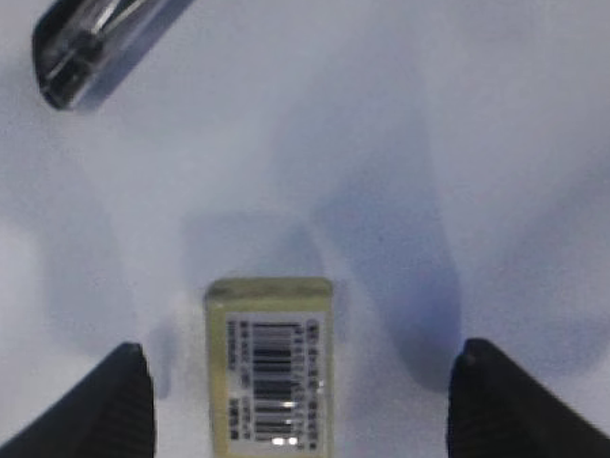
Is the eraser at column 271, row 373 less than 20 centimeters out from the lens? Return a boolean.

True

distance camera the worktop at column 573, row 124
A rough figure will do.

11 centimeters.

What's the camera depth reading for the spot at column 166, row 320? A rough figure will do.

13 centimeters.

Quick one: depth of the spot at column 529, row 105? A rough figure will do.

11 centimeters.

